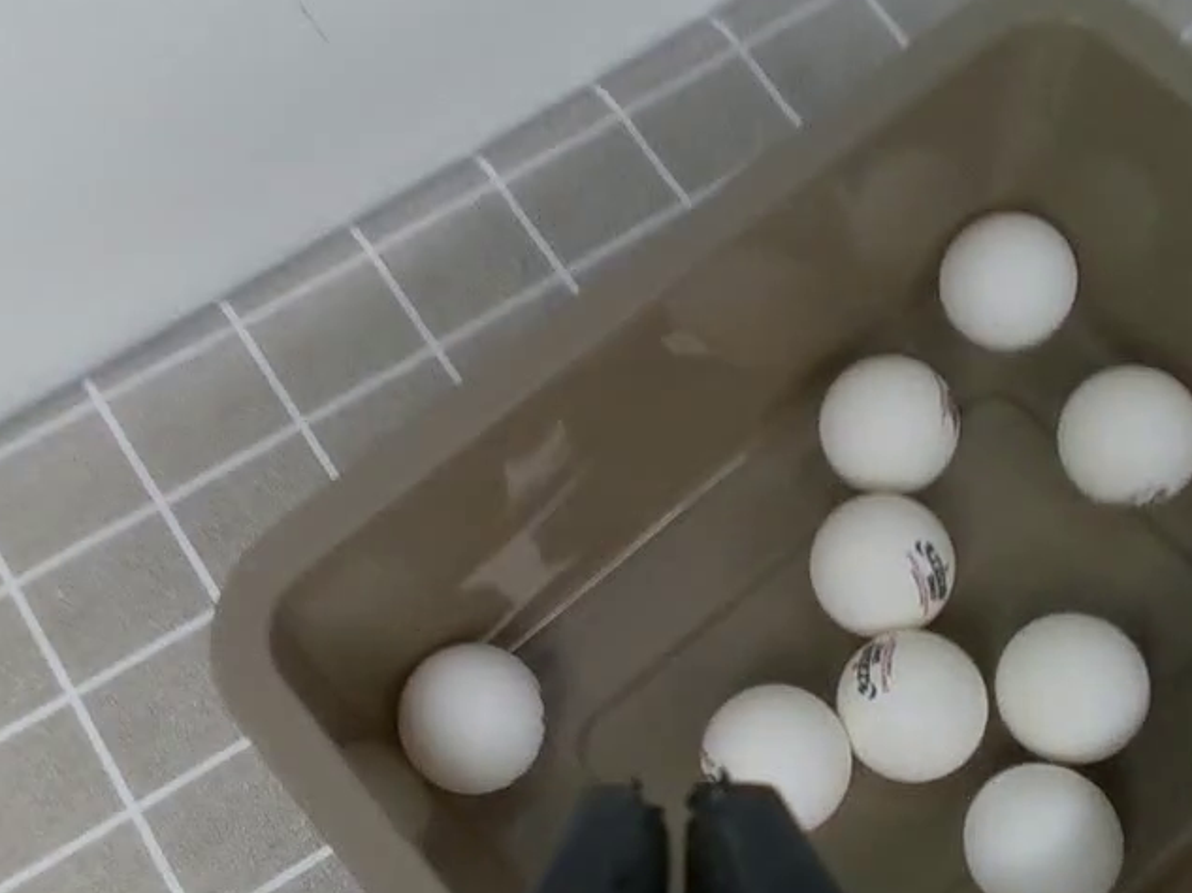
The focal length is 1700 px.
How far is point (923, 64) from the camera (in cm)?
45.6
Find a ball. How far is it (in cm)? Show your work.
Position in the image: (1046, 835)
Edges: (965, 843), (1123, 843)
Size in pixels = 1123 - 965 = 158 px
Actual size ≈ 3.9 cm
Distance = focal length · actual size / size in pixels = 1700 · 3.9 / 158 = 42.0 cm
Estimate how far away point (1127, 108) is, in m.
0.469
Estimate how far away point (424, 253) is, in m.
0.538
